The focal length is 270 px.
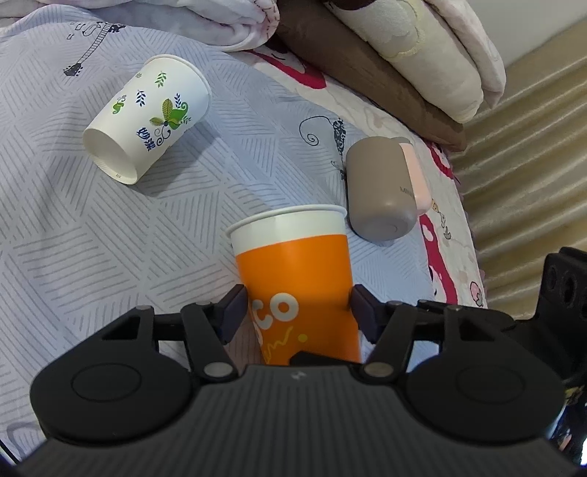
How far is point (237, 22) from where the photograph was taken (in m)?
0.260

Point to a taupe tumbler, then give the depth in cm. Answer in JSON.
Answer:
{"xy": [378, 191], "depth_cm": 26.4}

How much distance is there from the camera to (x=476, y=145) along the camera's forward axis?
100.7cm

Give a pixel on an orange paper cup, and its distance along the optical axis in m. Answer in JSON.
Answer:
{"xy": [297, 279], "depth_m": 0.141}

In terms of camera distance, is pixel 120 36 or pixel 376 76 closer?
pixel 120 36

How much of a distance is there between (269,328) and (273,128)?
0.712 ft

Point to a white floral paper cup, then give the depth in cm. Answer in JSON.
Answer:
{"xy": [147, 121], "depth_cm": 13.8}

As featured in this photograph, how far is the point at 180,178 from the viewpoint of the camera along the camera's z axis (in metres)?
0.196

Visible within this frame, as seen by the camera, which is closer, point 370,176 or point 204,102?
point 204,102

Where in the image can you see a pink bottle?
(415, 173)

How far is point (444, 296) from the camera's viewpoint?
449 mm

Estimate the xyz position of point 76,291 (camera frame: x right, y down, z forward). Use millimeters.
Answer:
(-132, 40, 121)

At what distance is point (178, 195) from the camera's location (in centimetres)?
19.1

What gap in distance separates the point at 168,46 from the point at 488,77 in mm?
691

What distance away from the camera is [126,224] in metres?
0.158

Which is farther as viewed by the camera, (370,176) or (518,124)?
(518,124)

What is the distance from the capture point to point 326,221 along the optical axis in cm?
14.6

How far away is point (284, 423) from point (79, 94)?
256mm

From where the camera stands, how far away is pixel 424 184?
1.173 ft

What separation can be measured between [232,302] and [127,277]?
8.2cm

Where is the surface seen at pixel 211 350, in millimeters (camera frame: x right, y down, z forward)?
(-24, 35, 69)
